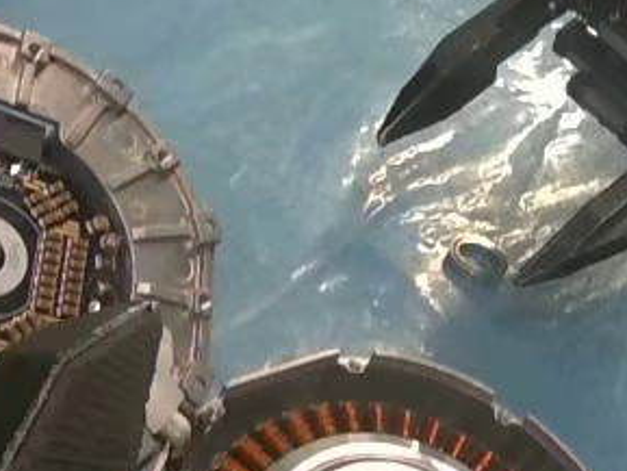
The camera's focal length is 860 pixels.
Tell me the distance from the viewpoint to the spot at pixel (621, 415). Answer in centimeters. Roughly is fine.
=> 25 centimeters
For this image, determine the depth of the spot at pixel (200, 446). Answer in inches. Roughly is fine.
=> 6 inches
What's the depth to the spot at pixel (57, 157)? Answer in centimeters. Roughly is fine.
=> 17 centimeters
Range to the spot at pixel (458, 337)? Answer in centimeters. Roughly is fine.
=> 26 centimeters
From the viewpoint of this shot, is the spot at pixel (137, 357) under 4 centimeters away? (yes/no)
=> No
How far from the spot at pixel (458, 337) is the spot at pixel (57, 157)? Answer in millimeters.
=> 137 millimeters
